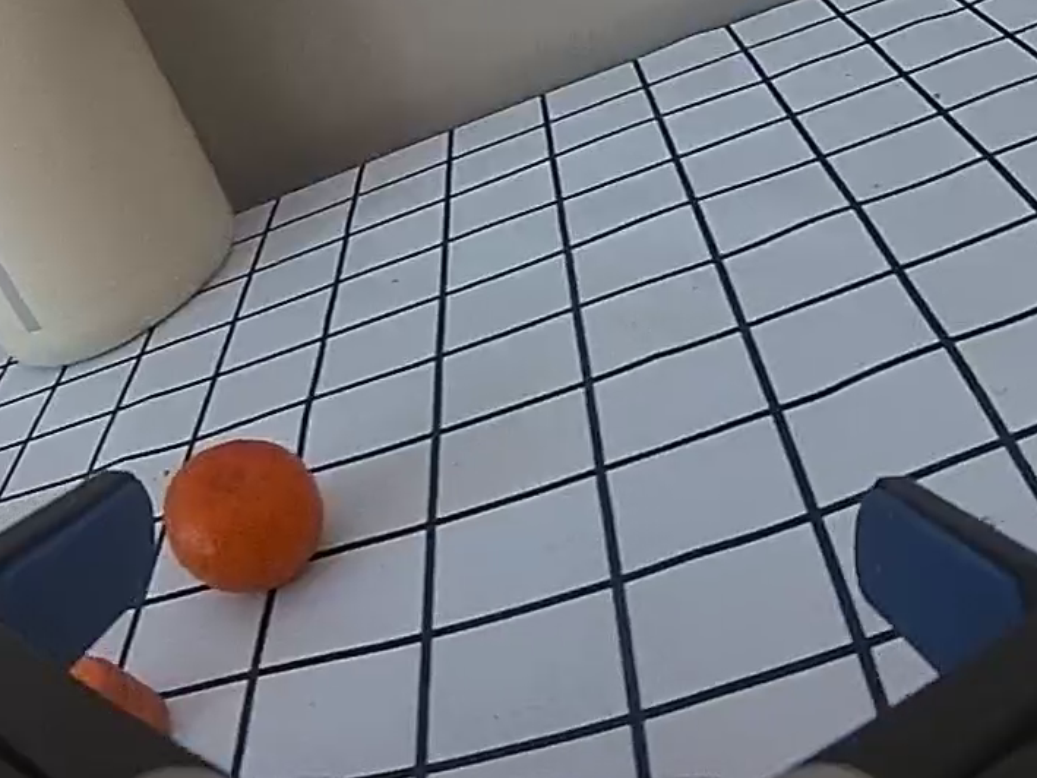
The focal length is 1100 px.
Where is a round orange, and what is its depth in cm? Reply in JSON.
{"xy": [244, 503], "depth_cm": 26.7}
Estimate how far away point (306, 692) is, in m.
0.241
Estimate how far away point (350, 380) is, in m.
0.362
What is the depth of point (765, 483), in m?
0.247
